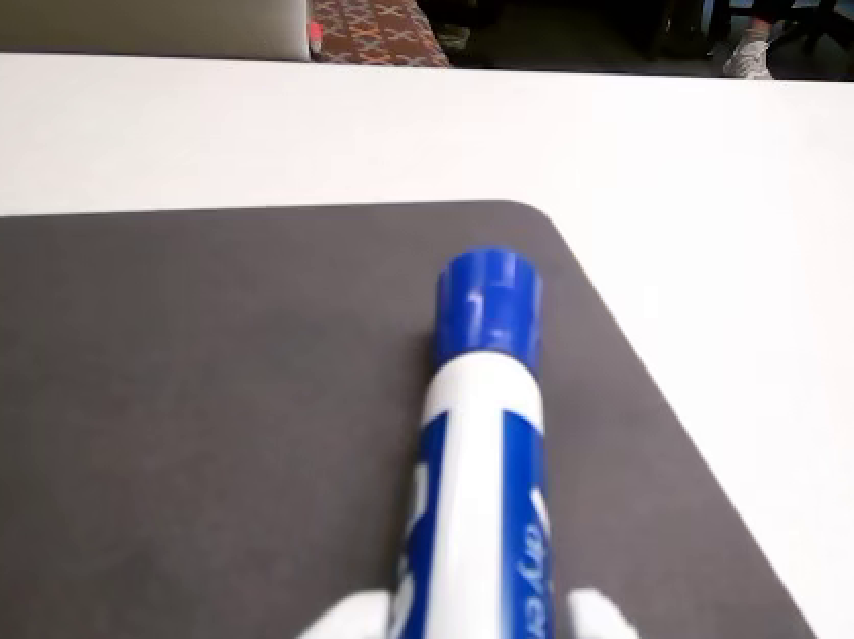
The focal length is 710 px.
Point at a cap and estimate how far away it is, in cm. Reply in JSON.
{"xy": [489, 290], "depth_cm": 11.2}
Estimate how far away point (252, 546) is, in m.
0.088
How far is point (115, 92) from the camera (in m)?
0.171
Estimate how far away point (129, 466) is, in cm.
9.4
